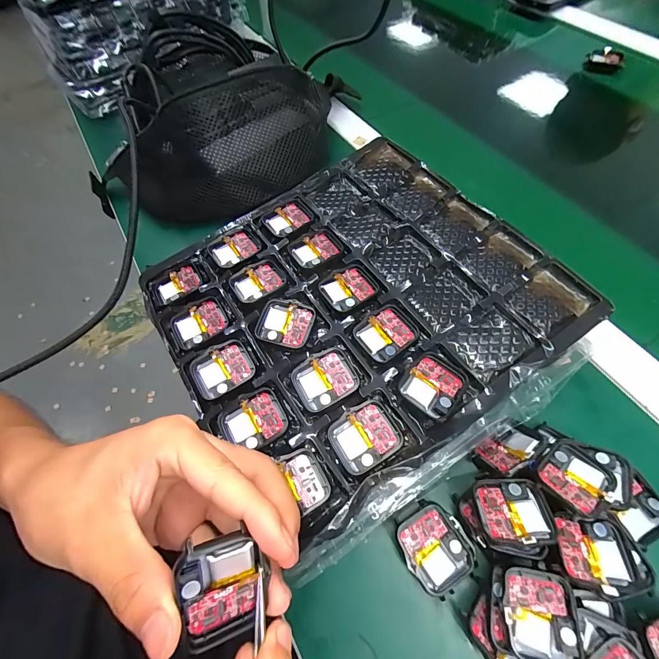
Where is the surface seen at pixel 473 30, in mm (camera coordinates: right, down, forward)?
(291, -606, 662)

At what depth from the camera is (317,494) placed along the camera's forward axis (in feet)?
0.657

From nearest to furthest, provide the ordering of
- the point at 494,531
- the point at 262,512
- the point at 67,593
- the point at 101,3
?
1. the point at 262,512
2. the point at 494,531
3. the point at 67,593
4. the point at 101,3

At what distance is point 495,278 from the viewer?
0.846 feet

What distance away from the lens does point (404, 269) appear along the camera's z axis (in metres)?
0.275

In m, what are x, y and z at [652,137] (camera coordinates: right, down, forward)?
(0.773, -0.460, 0.783)

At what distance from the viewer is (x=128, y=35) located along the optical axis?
1.381ft

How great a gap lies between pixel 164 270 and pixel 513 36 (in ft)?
2.719

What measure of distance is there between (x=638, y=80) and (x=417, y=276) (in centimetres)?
99.7

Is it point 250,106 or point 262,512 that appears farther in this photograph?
point 250,106

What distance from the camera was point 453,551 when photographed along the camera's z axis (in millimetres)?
207

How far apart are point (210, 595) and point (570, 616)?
19.4 centimetres

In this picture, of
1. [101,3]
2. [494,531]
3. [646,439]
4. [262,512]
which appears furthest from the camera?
[101,3]

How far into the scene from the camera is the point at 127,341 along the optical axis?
1.100 m

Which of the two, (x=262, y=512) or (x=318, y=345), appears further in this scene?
(x=318, y=345)

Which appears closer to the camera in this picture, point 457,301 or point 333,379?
point 333,379

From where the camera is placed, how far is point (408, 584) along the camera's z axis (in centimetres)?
21.8

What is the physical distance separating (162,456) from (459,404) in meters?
0.174

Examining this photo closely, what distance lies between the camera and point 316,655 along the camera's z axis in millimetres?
201

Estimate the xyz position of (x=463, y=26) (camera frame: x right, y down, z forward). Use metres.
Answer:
(0.275, -0.621, 0.671)

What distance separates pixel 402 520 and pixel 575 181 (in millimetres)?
1103

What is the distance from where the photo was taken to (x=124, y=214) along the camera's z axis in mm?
426

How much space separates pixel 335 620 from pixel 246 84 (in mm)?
447
